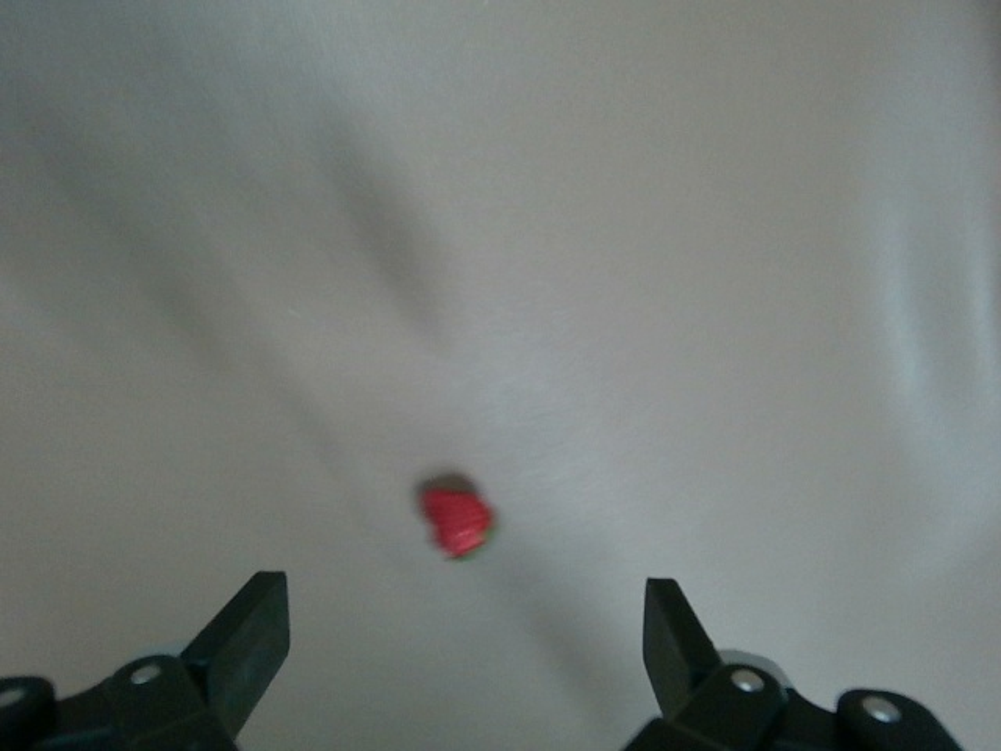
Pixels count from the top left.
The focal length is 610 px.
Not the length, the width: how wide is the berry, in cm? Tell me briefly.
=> About 2.8 centimeters.
